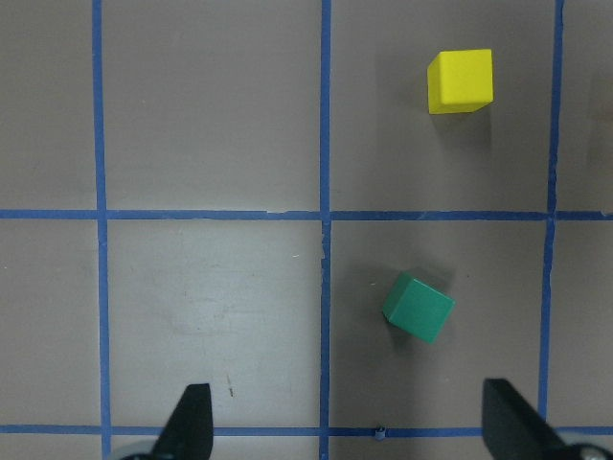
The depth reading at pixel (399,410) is 48.7 cm.
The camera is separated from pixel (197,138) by 46.8 cm.
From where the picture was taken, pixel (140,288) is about 47.8 cm away.
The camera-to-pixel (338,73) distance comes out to 46.4 cm.
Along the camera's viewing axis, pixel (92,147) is 46.8 cm out.
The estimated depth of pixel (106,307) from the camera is 47.9 cm.
